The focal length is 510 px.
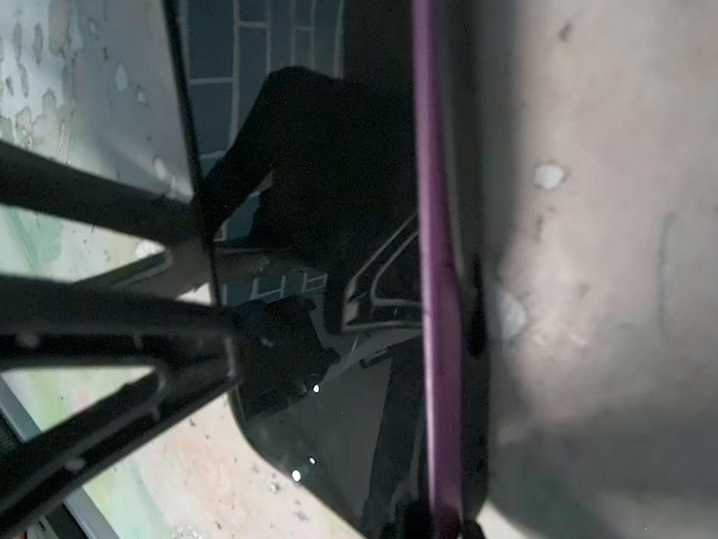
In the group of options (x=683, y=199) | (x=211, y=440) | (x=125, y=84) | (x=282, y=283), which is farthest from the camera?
(x=211, y=440)

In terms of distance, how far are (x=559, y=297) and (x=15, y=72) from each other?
205mm

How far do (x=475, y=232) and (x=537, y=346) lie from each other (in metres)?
0.02

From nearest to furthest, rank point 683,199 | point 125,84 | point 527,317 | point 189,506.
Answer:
point 683,199 → point 527,317 → point 125,84 → point 189,506

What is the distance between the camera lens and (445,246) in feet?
0.27

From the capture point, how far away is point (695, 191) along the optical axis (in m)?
0.06

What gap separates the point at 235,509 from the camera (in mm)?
179

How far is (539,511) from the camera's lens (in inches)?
3.69

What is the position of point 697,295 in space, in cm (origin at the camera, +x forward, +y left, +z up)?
(6.5, -4.7, -0.3)

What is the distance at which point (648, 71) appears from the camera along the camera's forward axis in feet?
0.20

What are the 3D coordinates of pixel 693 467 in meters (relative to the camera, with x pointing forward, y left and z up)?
(0.072, -0.051, -0.028)

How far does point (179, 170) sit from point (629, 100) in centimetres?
11.5

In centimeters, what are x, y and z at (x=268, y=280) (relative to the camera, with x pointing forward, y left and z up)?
(11.3, 1.9, -0.2)

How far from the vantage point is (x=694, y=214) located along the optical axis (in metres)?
0.06

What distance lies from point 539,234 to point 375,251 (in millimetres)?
30

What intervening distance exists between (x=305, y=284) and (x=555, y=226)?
53mm

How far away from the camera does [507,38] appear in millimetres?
73

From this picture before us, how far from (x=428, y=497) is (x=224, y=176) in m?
0.07

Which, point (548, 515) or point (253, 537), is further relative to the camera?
point (253, 537)

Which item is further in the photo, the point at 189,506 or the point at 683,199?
the point at 189,506

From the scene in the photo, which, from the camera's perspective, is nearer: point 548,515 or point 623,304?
point 623,304

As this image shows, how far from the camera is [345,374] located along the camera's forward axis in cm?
10.8

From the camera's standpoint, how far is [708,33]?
56 mm
